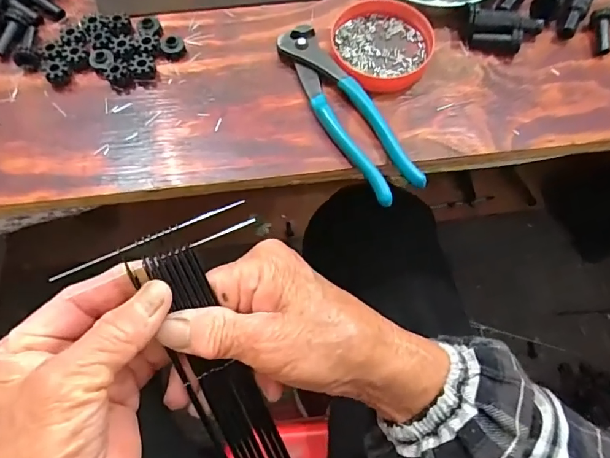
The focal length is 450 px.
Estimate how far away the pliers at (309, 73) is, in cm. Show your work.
Edges: (279, 35), (392, 196)
Actual size parallel to the image plane ~ 14.8 cm
Size in pixels = sqrt((392 - 279)**2 + (196 - 35)**2) = 197 px
Distance = focal length * actual size / size in pixels = 450 * 14.8 / 197 = 33.8 cm
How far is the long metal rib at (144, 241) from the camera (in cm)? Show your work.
Edges: (48, 280), (244, 199)
Actual size parallel to the image plane ~ 10.2 cm
Size in pixels = sqrt((244 - 48)**2 + (280 - 199)**2) = 212 px
Distance = focal length * actual size / size in pixels = 450 * 10.2 / 212 = 21.7 cm
